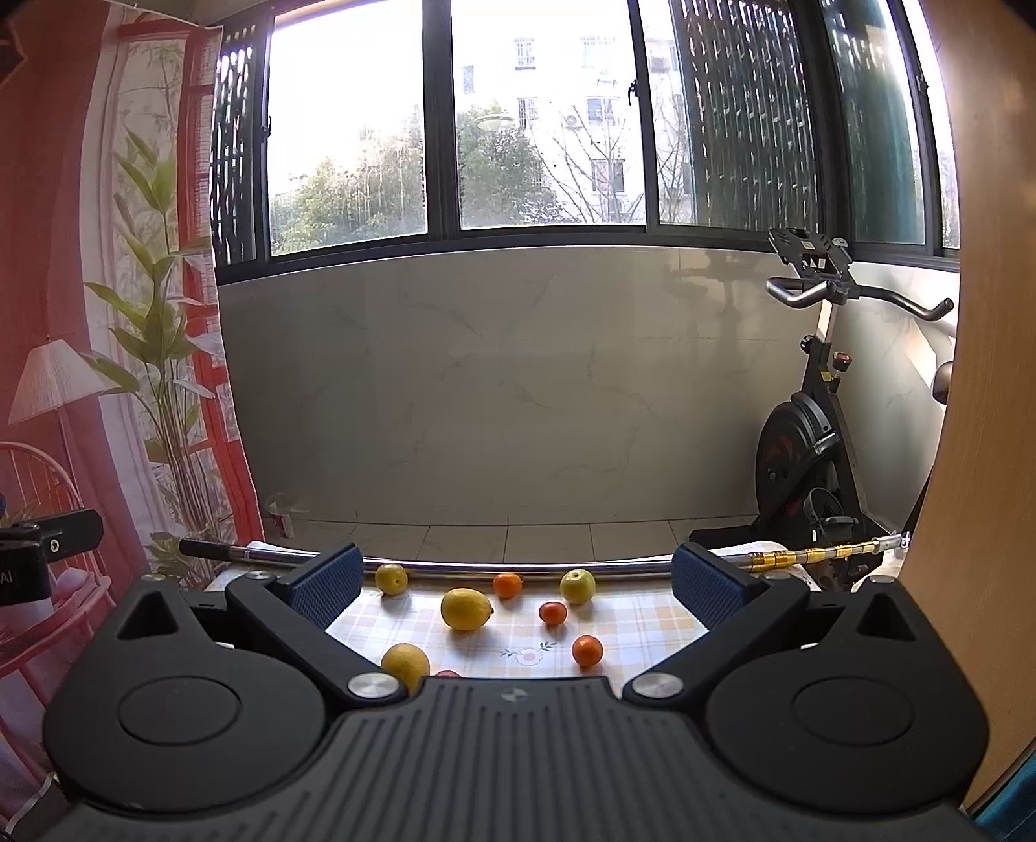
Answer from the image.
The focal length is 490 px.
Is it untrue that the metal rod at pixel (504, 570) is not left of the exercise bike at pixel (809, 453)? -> yes
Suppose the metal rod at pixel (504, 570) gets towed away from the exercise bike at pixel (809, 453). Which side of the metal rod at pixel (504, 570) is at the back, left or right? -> right
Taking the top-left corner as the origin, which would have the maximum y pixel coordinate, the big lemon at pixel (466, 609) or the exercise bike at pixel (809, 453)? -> the big lemon
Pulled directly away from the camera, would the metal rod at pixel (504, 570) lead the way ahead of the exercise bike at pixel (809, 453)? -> no
